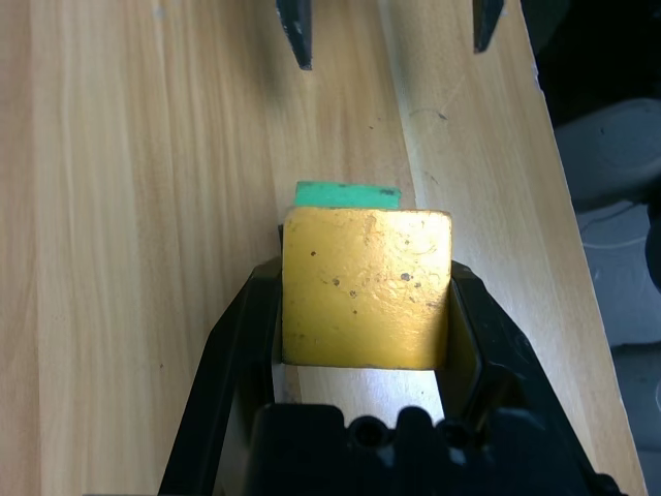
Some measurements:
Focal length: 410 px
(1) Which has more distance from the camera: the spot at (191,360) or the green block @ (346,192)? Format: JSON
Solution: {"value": "spot at (191,360)"}
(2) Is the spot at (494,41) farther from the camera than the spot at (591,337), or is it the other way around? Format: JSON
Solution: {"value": "spot at (494,41)"}
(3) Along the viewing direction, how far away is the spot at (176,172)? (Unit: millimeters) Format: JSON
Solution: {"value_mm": 237}
